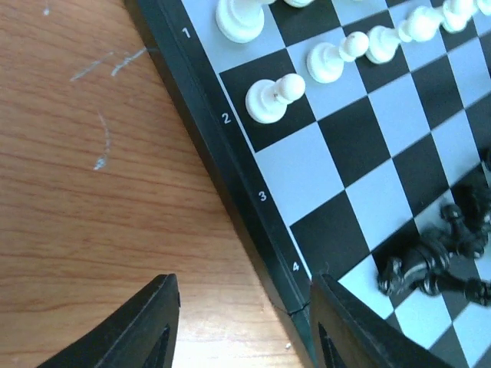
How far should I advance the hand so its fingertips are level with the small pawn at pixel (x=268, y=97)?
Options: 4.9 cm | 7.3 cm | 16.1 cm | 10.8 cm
4.9 cm

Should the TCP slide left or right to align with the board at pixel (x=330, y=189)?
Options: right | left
right

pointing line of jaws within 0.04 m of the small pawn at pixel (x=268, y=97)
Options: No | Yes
No

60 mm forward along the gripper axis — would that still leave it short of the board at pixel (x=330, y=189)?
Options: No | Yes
No

